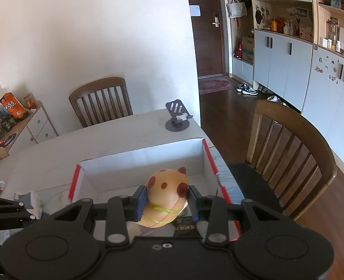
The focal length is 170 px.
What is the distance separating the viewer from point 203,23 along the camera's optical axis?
2335 millimetres

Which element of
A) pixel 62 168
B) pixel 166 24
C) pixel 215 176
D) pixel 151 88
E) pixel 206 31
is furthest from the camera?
pixel 206 31

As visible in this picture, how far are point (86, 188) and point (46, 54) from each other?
115.4 cm

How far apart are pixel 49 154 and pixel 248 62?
2.66 meters

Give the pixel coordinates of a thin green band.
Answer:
(165, 210)

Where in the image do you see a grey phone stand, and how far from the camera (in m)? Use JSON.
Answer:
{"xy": [177, 119], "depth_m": 0.519}

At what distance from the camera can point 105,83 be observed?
1113 millimetres

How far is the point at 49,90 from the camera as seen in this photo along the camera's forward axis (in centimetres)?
104.3

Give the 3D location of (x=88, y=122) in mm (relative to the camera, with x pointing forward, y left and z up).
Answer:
(1258, 666, 148)

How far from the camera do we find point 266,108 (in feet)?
1.99

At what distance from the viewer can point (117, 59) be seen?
1.08m

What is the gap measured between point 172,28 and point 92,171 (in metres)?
1.11

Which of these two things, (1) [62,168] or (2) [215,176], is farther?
(1) [62,168]

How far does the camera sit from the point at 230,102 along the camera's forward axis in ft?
7.15

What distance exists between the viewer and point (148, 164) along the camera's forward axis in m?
0.36

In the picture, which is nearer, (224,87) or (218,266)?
(218,266)

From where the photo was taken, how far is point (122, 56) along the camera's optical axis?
3.528 ft

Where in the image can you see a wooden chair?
(293,153)

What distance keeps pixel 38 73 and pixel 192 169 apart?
1.32 metres

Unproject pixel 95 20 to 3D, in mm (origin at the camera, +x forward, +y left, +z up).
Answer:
(856, 506, 815)
